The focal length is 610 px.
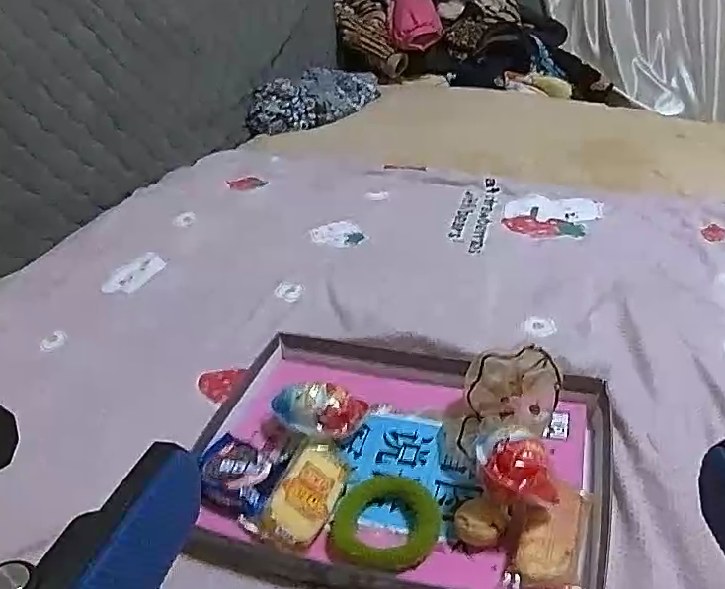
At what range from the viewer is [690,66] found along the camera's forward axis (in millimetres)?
2151

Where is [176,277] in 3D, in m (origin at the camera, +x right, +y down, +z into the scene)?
(-0.227, -0.019, 0.713)

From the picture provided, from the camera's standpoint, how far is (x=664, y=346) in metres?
0.553

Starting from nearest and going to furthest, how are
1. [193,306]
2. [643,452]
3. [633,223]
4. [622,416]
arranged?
1. [643,452]
2. [622,416]
3. [193,306]
4. [633,223]

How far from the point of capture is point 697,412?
0.474 m

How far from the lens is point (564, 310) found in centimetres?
62.3

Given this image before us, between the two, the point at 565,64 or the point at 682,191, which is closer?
the point at 682,191

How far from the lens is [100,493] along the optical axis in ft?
1.422

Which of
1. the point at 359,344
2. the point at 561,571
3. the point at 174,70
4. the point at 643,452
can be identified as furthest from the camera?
the point at 174,70

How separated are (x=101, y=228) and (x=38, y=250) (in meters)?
0.126

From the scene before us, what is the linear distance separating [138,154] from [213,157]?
0.145m

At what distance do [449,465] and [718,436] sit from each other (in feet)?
0.772

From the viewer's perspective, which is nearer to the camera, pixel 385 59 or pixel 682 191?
pixel 682 191

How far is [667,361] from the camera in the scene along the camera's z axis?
532mm

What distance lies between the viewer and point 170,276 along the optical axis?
2.356ft

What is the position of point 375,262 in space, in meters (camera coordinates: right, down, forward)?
(0.016, -0.038, 0.727)

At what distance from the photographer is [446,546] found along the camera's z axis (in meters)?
0.396

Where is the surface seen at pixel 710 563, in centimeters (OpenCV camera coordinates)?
(23.3, 19.2, 34.0)

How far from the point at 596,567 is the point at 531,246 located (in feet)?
1.580

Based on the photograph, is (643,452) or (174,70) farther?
(174,70)

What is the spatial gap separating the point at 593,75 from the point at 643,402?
1.904m

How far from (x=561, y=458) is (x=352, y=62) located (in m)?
1.624

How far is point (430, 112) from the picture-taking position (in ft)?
4.679
